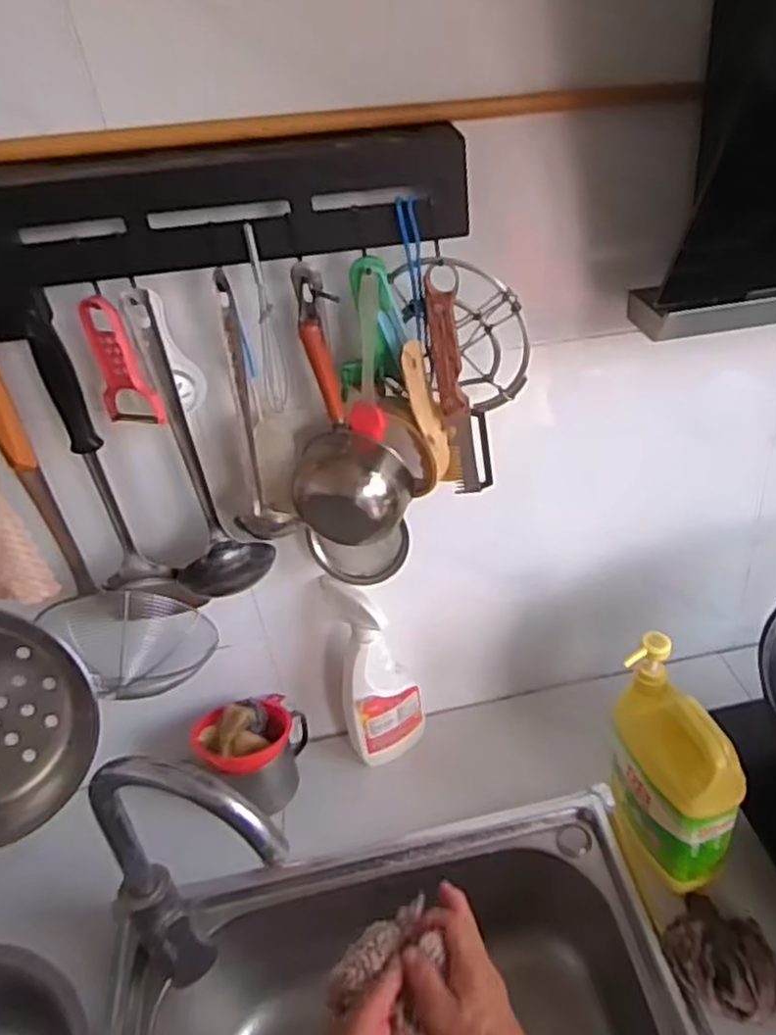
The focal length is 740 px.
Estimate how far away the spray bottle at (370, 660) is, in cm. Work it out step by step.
Edge pixels: (345, 583), (378, 765)
True span ≈ 21.2 cm
Span in pixels = √((378 − 345)² + (765 − 583)²) = 185 px
Distance = focal length × true span ÷ span in pixels = 740 × 21.2 ÷ 185 = 84.8 cm
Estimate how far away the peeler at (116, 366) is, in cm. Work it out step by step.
Edge pixels: (96, 292), (159, 424)
True span ≈ 11.3 cm
Span in pixels = √((159 − 96)² + (424 − 292)²) = 146 px
Distance = focal length × true span ÷ span in pixels = 740 × 11.3 ÷ 146 = 57.3 cm
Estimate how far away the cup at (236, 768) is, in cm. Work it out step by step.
Edge pixels: (198, 719), (295, 793)
True span ≈ 14.1 cm
Span in pixels = √((295 − 198)² + (793 − 719)²) = 122 px
Distance = focal length × true span ÷ span in pixels = 740 × 14.1 ÷ 122 = 85.5 cm
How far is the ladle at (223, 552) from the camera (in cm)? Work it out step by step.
Edge pixels: (124, 294), (263, 578)
True span ≈ 27.2 cm
Span in pixels = √((263 − 124)² + (578 − 294)²) = 316 px
Distance = focal length × true span ÷ span in pixels = 740 × 27.2 ÷ 316 = 63.7 cm
